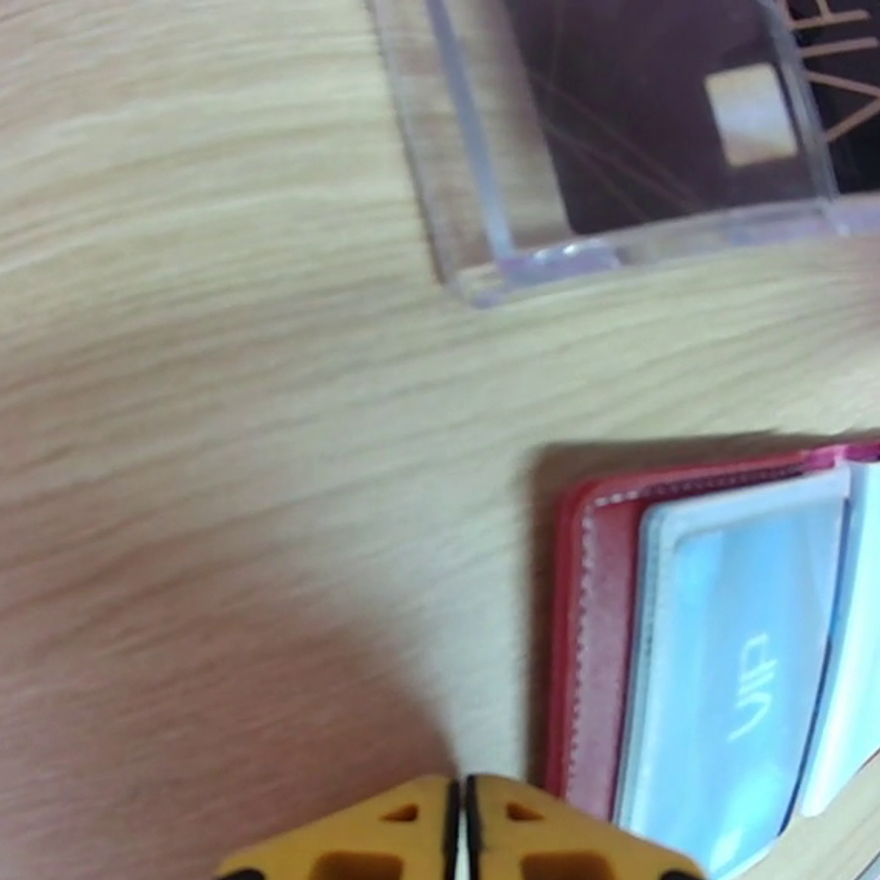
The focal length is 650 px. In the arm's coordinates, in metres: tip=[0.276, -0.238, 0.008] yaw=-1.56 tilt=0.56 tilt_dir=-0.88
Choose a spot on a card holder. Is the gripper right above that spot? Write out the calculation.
Card holder: at (754, 645)
Where the gripper would land: (456, 785)
Offset right in the image: about 0.053 m
Offset up in the image: about 0.016 m
Image right, in the arm's axes = (cos(yaw), sin(yaw)) = (cos(-1.56), sin(-1.56)) = (0.011, -1.000)
Image up, in the arm's axes = (-sin(yaw), cos(yaw)) = (1.000, 0.011)
Move = offset right * image right + offset up * image up = 0.053 * (0.011, -1.000) + 0.016 * (1.000, 0.011) = (0.017, -0.053) m
Target = tip + move = (0.276, -0.238) + (0.017, -0.053) = (0.293, -0.291) m
Distance to move = sqrt(0.017^2 + (-0.053)^2) = 0.056 m
Lined up (within 0.02 m)? 0.056 >= 0.02, so no
